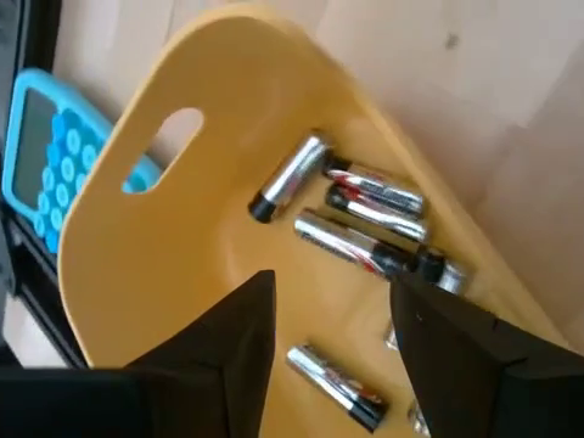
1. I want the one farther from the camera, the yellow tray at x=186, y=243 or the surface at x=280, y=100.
The yellow tray at x=186, y=243
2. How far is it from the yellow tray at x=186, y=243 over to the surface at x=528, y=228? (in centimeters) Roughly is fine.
15 cm
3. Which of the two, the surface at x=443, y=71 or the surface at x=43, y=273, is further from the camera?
The surface at x=43, y=273
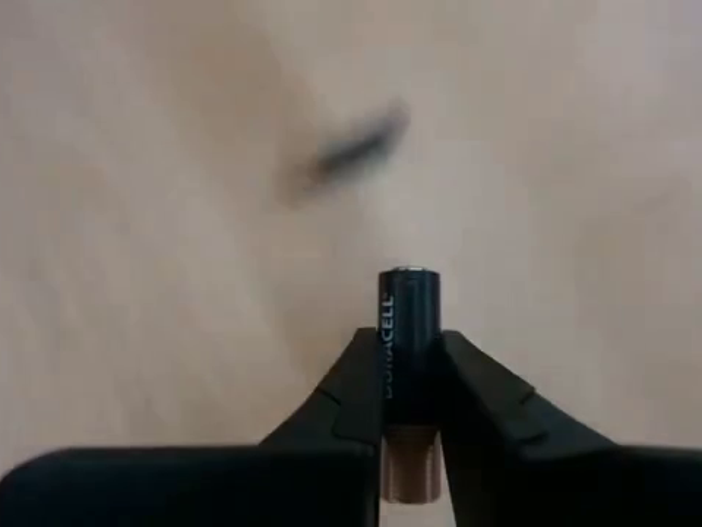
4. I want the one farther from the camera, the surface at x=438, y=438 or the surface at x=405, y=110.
The surface at x=405, y=110
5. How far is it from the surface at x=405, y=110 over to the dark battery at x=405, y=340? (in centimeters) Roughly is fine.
10 cm
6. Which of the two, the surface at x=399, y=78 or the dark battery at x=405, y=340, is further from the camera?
The surface at x=399, y=78
